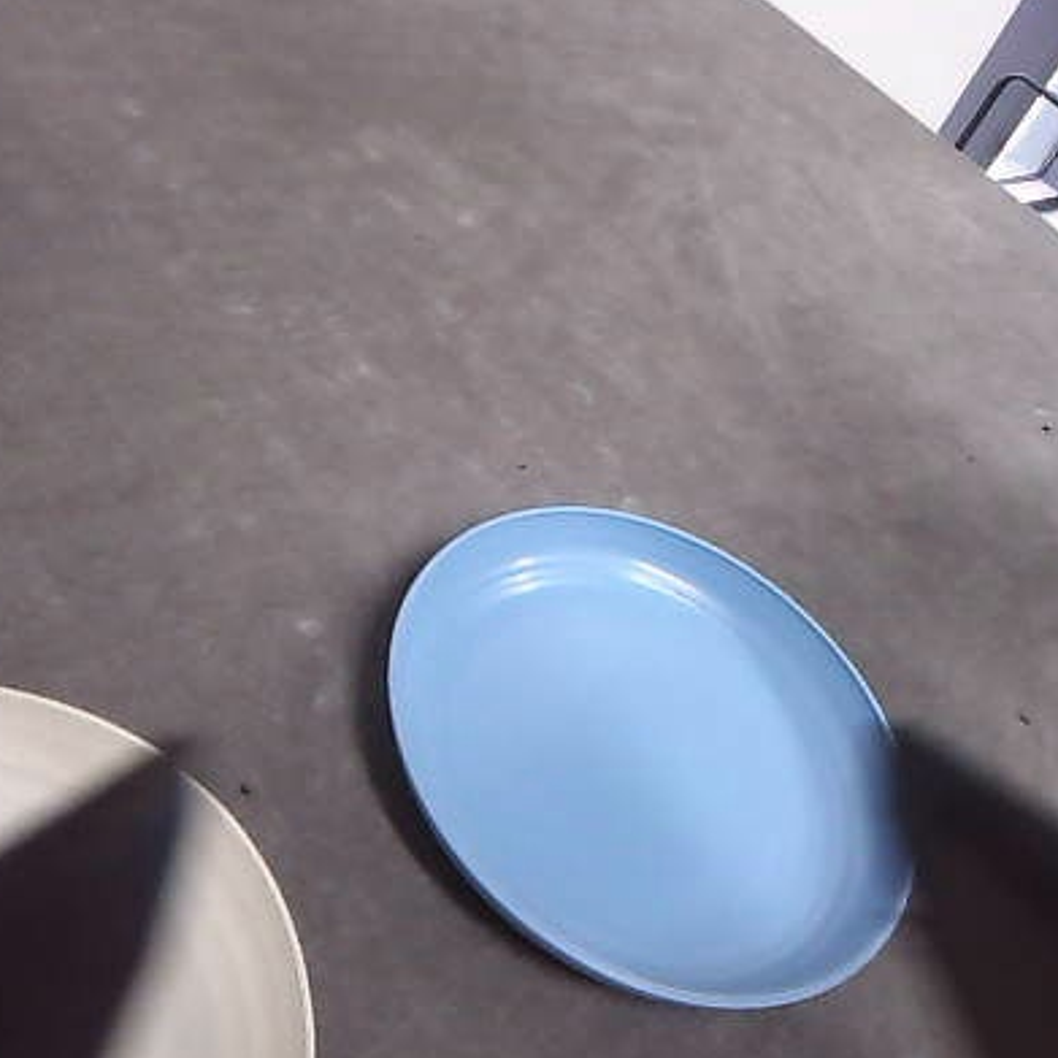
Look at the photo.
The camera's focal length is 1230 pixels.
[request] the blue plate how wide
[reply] Approximately 7.8 inches
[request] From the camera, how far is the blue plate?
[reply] Approximately 17.6 inches
